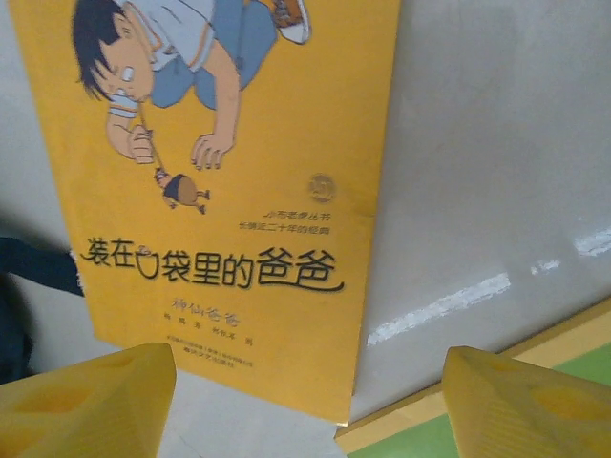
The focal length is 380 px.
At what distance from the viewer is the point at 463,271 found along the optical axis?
0.131m

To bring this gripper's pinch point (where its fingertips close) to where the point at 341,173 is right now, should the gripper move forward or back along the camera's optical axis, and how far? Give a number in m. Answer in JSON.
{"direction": "forward", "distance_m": 0.025}

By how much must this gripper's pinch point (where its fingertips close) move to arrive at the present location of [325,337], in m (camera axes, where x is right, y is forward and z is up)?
(0.007, 0.054, -0.009)

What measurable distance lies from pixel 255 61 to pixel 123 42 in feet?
0.169

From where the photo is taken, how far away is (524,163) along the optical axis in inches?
4.40

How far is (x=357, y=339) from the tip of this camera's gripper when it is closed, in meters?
0.053

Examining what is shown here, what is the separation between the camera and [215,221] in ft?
0.474

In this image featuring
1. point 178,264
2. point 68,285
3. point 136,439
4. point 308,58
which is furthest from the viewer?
point 68,285

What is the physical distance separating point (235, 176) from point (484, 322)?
10.4 centimetres

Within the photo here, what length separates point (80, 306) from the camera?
21.5 centimetres

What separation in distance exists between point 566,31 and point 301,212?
89mm

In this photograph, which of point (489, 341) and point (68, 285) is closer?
point (489, 341)

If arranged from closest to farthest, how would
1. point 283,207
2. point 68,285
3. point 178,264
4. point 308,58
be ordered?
point 308,58 < point 283,207 < point 178,264 < point 68,285

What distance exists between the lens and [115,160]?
14.9 cm

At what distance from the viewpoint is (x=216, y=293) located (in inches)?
6.26

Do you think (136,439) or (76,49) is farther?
(76,49)

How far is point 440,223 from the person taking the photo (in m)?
0.128

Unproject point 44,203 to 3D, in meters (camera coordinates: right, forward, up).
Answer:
(-0.133, 0.190, 0.013)

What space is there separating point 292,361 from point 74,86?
140 mm

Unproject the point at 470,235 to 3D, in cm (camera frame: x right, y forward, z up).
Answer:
(5.6, 12.6, -0.2)

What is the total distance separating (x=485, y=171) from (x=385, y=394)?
0.347 feet

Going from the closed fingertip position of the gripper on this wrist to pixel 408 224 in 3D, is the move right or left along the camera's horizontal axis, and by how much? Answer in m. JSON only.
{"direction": "right", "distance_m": 0.035}

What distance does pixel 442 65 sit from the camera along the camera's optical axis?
0.358 ft

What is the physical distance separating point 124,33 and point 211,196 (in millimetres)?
62

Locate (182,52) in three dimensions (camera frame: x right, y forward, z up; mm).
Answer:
(-39, 122, 58)

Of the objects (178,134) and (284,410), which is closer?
(178,134)

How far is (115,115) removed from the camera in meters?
0.141
